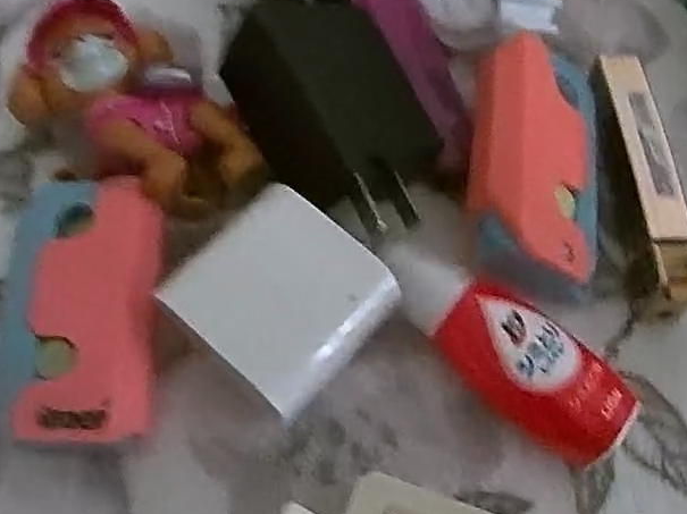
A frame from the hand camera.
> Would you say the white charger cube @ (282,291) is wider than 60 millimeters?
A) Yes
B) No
B
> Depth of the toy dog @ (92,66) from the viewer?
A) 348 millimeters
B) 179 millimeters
B
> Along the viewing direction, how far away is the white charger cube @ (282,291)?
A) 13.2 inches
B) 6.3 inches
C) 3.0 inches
B
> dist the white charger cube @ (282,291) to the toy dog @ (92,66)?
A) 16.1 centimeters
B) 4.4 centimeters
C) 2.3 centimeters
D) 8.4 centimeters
D
